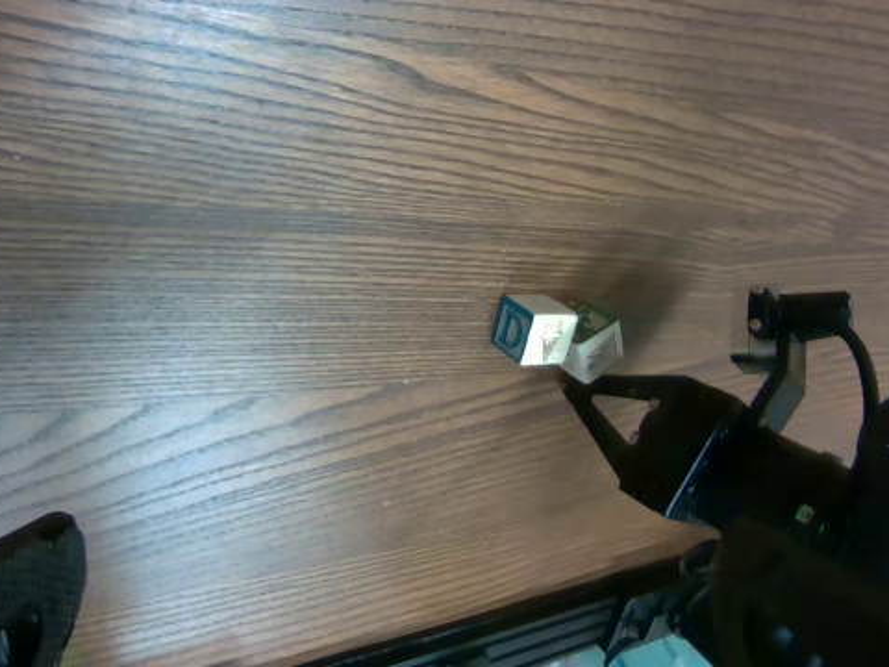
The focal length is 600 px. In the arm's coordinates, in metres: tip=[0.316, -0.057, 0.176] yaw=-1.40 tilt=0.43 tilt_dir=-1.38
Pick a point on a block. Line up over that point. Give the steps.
Block: at (538, 321)
Going straight down, the gripper lands at: (198, 236)
Error right in the picture: about 0.157 m
Error up in the picture: about -0.054 m
Picture right, in the arm's axes = (cos(yaw), sin(yaw)) = (cos(-1.40), sin(-1.40)) = (0.170, -0.985)
Picture up, in the arm's axes = (-sin(yaw), cos(yaw)) = (0.985, 0.170)
Move = error right * picture right + error up * picture up = 0.157 * (0.170, -0.985) + (-0.054) * (0.985, 0.170) = (-0.026, -0.164) m
Goal = tip + move = (0.316, -0.057) + (-0.026, -0.164) = (0.290, -0.221) m
Length of the move = sqrt((-0.026)^2 + (-0.164)^2) = 0.166 m
Lined up to begin with (within 0.02 m)? 0.166 >= 0.02, so no
